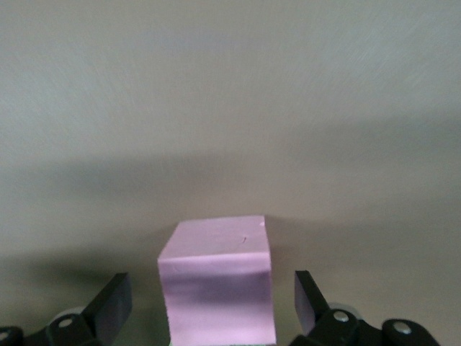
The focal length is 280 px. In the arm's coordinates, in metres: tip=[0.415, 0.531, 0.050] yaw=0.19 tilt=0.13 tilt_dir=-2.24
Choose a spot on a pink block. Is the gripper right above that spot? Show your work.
Pink block: at (216, 288)
Where the gripper would land: (213, 275)
Gap right in the image ≈ 0.004 m
Gap up in the image ≈ 0.003 m
Image right, in the arm's axes = (cos(yaw), sin(yaw)) = (cos(0.19), sin(0.19)) = (0.982, 0.189)
Image up, in the arm's axes = (-sin(yaw), cos(yaw)) = (-0.189, 0.982)
Move = gap right * image right + gap up * image up = 0.004 * (0.982, 0.189) + 0.003 * (-0.189, 0.982) = (0.003, 0.004) m
Goal = tip + move = (0.415, 0.531) + (0.003, 0.004) = (0.418, 0.535) m
Distance to move = sqrt(0.003^2 + 0.004^2) = 0.005 m
Lined up (within 0.02 m)? 0.005 < 0.02, so yes
